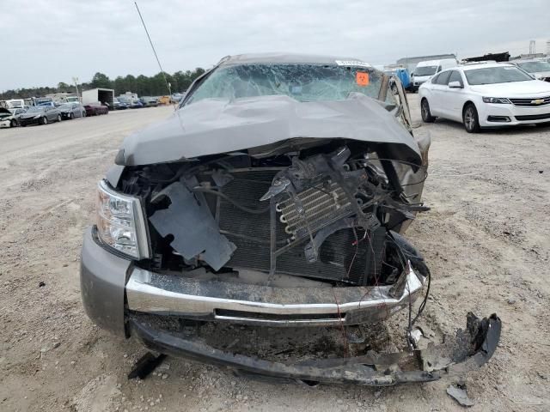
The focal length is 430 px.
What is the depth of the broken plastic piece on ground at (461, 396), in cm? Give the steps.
Opposite edges: (449, 385), (473, 405)
Physical span ≈ 16.6 cm
Span in pixels = √((473 − 449)² + (405 − 385)²) = 31 px
Depth = focal length × physical span / span in pixels = 430 × 16.6 / 31 = 230.3 cm
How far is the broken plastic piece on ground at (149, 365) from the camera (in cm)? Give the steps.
Opposite edges: (131, 379), (159, 353)
Physical span ≈ 22.0 cm
Span in pixels = √((159 − 131)² + (379 − 353)²) = 38 px
Depth = focal length × physical span / span in pixels = 430 × 22.0 / 38 = 248.9 cm
